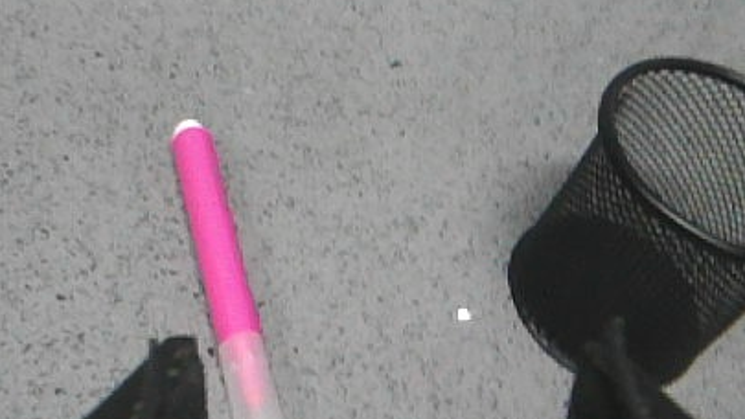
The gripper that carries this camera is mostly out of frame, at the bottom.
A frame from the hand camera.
Q: How far would the fingers have to move in a straight line to touch the pen near 256,416?
A: 18.8cm
